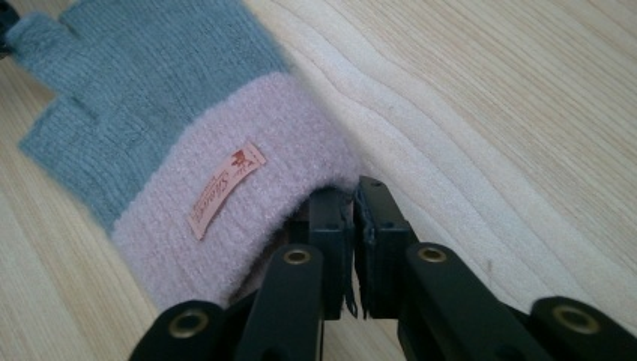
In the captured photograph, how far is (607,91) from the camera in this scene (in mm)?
143

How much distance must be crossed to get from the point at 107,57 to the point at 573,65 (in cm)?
20.2

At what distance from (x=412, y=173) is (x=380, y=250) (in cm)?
7.2

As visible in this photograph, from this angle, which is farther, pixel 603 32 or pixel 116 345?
pixel 603 32

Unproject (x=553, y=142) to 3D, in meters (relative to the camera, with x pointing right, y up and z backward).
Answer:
(0.100, 0.016, -0.138)

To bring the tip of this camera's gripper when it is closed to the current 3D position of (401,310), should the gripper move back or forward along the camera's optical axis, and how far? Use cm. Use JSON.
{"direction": "back", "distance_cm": 4.0}

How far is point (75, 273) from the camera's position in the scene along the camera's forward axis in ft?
0.44

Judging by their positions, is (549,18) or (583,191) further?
(549,18)

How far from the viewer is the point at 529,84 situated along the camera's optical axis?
14.5 centimetres

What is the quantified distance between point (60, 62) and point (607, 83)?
231 mm

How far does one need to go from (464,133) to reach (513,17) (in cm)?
6.6

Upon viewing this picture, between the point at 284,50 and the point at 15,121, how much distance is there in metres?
0.13

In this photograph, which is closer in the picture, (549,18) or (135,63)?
(135,63)

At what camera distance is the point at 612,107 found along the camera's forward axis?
0.462 feet

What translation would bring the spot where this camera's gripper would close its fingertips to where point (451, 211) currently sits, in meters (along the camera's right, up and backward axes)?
(0.045, -0.006, -0.020)

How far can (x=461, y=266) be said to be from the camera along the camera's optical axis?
65mm

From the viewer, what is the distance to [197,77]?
0.412ft

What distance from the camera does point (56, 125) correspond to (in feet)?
0.40

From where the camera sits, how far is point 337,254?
2.86 inches

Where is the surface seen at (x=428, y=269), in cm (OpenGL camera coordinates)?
(2.2, -1.8, -6.4)

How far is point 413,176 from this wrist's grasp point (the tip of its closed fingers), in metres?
0.04

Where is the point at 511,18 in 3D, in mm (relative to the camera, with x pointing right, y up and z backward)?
(93, 77, -155)

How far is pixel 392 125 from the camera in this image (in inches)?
5.64

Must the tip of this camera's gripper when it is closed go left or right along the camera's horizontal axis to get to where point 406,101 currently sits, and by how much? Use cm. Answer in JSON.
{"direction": "right", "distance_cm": 3.1}

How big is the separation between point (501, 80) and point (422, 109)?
0.127ft
